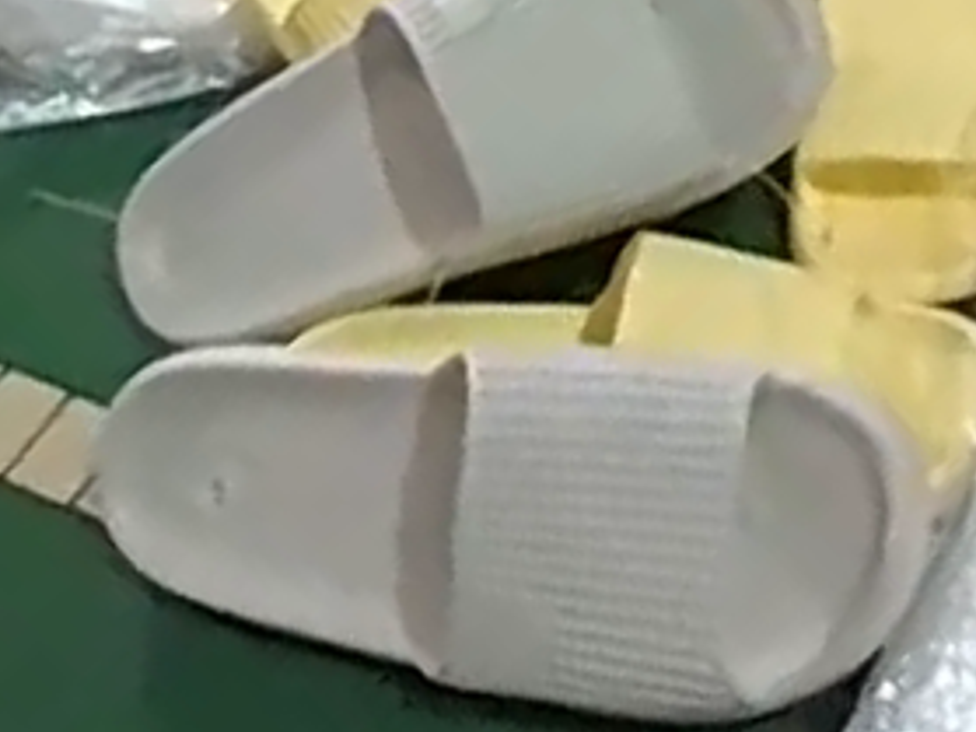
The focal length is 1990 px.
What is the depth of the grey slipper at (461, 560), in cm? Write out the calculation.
Opposite edges: (94, 481), (923, 571)
Physical size across the view: about 25.2 cm
Apparent size = sqrt((923 - 94)^2 + (571 - 481)^2) = 834 px
Distance = focal length * physical size / apparent size = 1990 * 25.2 / 834 = 60.1 cm
